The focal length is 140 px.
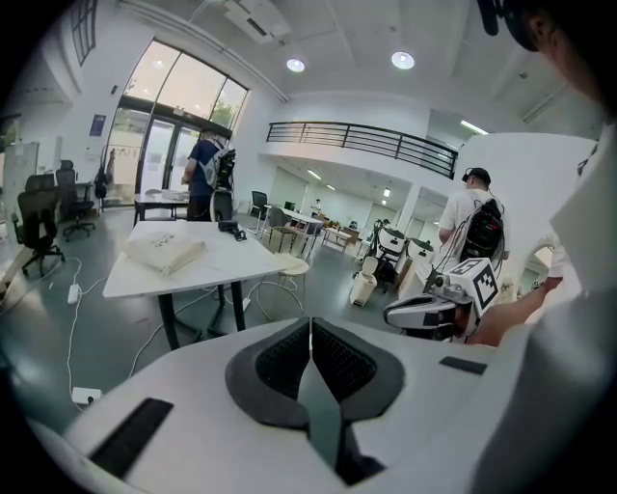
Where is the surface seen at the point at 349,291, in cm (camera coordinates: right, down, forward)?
(62.4, 73.1, 221.0)

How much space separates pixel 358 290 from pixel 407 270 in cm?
142.5

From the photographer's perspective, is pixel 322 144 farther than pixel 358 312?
Yes

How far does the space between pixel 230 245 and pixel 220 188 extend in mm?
1030

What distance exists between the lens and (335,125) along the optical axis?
3.812 meters

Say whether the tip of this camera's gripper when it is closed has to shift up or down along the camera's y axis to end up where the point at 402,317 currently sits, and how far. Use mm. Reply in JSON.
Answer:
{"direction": "down", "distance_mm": 48}

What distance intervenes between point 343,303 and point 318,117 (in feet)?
18.357

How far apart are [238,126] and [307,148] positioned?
2.478 metres

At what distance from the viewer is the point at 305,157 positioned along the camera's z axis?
426.0 cm

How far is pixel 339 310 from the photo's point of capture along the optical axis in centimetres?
171.1

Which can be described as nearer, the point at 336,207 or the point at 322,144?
the point at 322,144

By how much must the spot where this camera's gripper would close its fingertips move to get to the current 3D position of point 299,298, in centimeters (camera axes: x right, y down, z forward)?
(-13.9, 59.1, 160.1)

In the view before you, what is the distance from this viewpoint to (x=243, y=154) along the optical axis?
441.6cm

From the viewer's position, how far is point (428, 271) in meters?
1.805

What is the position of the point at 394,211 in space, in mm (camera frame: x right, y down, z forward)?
(3802, -1534, 5924)

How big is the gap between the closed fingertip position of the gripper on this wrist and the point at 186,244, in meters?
0.652

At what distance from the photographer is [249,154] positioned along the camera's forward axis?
4.602 metres

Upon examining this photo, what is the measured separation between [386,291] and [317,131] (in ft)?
16.543

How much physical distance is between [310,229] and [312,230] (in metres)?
0.090

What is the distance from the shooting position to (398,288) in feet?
8.422

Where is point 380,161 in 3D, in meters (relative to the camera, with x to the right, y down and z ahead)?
(1.915, -2.304, 3.429)

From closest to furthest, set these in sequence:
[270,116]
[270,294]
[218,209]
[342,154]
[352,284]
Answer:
[218,209], [270,294], [352,284], [342,154], [270,116]

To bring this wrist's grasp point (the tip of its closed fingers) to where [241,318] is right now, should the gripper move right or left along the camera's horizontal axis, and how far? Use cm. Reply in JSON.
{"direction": "left", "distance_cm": 44.4}

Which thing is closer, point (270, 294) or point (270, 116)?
point (270, 294)

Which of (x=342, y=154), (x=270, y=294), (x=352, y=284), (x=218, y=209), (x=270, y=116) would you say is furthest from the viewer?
(x=270, y=116)

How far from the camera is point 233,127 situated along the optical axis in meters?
3.892

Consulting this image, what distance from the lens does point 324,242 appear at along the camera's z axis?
15.409 ft
